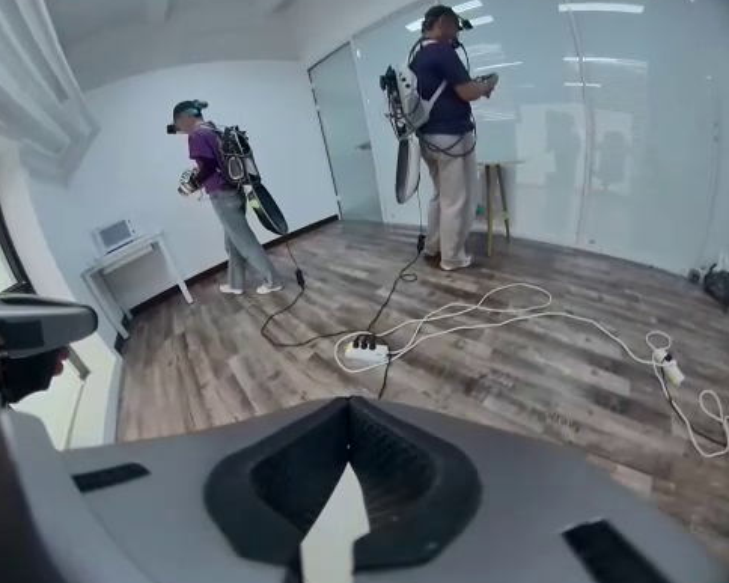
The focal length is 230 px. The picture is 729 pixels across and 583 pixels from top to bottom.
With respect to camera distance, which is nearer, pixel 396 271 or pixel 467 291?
pixel 467 291

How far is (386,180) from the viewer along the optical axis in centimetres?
259.0

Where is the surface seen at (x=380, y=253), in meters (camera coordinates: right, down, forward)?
(0.150, -0.352, 2.095)

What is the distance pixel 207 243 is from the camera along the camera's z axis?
227.9cm

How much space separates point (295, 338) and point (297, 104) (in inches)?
123.77

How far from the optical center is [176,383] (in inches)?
40.57

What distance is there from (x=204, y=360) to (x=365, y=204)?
2.694 m

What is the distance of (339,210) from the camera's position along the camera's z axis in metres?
3.499

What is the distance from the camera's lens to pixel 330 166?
10.284ft

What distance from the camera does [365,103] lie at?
7.204 feet

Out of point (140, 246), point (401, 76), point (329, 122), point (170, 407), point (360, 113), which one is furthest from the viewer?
point (329, 122)

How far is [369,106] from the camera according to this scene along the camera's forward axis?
218.3 centimetres

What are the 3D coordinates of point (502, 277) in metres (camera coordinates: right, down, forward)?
(0.930, -0.086, 1.417)

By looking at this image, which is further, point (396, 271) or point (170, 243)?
point (170, 243)

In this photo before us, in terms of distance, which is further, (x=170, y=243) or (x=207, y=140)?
(x=170, y=243)

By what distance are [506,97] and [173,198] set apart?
3360 mm

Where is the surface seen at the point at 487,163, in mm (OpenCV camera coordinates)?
(852, -864, 1335)

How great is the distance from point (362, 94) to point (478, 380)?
3020mm

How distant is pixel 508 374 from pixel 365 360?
625 millimetres

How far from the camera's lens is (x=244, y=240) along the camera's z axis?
152.4cm

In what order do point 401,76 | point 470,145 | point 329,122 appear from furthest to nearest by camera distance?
point 329,122 → point 470,145 → point 401,76

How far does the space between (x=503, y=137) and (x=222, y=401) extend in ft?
8.969

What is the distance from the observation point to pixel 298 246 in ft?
9.007
